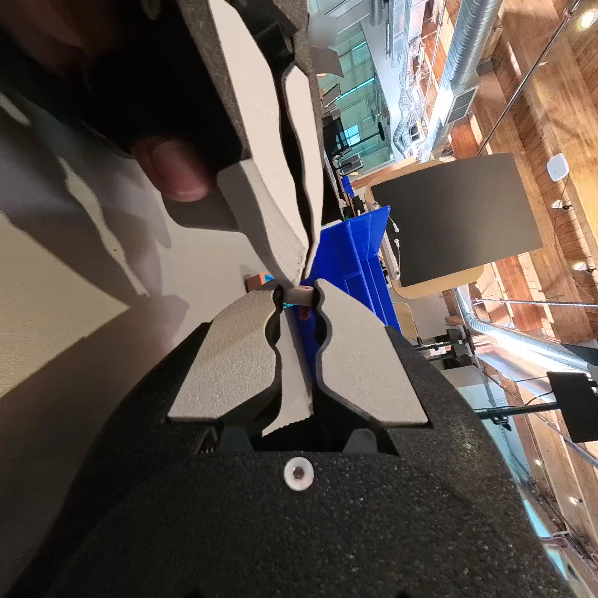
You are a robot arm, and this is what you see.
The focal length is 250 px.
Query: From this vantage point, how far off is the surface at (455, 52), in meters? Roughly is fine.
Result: Around 3.2 m
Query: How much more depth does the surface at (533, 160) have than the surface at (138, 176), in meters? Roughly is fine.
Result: Around 3.6 m
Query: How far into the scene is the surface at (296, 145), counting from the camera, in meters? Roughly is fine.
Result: Around 0.1 m
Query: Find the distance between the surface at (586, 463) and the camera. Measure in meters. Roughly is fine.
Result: Around 4.0 m
